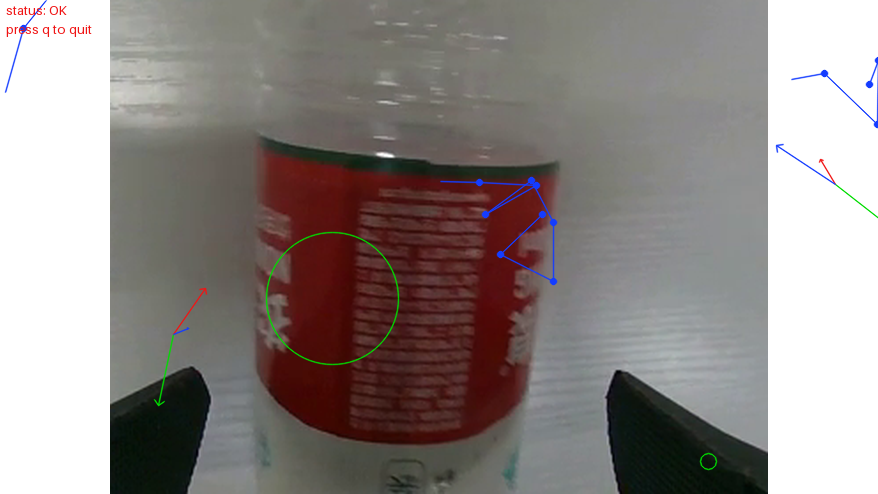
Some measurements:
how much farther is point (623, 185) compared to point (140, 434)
About 8.3 centimetres.
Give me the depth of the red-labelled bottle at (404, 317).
About 12.0 centimetres.
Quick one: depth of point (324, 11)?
About 16.4 centimetres.
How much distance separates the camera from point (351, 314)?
About 11.9 centimetres.
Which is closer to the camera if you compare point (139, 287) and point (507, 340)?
Point (507, 340).
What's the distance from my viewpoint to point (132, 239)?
About 16.5 centimetres.
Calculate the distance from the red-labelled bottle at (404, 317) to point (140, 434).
About 4.9 centimetres.
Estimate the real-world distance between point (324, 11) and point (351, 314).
About 8.0 centimetres.
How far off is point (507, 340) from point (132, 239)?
About 9.5 centimetres.
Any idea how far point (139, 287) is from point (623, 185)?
About 13.1 centimetres.
